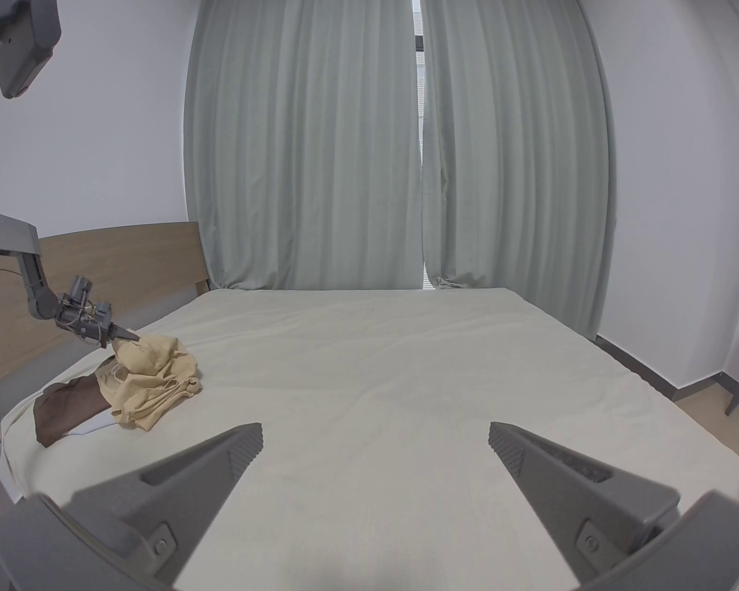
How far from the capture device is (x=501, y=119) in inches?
44.38

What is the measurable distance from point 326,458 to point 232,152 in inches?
66.44

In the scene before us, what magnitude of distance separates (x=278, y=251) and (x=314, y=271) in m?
0.26

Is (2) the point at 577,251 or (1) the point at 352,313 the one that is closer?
(1) the point at 352,313

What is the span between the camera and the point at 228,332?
0.88 m

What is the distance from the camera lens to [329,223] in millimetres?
1402

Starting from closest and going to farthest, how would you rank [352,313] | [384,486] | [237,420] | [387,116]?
[384,486] < [237,420] < [352,313] < [387,116]

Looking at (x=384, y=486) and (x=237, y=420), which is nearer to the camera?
(x=384, y=486)

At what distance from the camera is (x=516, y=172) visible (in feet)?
3.96

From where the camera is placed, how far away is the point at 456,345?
747 mm

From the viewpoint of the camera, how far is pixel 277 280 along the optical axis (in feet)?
4.91

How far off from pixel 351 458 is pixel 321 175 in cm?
137.8

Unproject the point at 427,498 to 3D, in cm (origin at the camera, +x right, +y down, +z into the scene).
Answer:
(8.4, 29.7, 28.6)

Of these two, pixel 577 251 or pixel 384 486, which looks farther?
pixel 577 251

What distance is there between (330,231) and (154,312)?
1085 mm

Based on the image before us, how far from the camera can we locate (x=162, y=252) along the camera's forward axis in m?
1.11

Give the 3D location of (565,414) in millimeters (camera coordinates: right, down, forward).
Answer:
(422, 253, 400)

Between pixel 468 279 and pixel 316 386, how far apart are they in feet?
3.80

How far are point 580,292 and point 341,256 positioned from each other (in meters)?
1.60

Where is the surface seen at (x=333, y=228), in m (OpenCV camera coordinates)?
(-0.211, -0.389, 1.389)

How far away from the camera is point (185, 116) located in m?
1.17

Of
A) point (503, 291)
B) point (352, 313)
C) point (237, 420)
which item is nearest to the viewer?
point (237, 420)

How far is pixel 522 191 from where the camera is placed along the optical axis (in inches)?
48.68
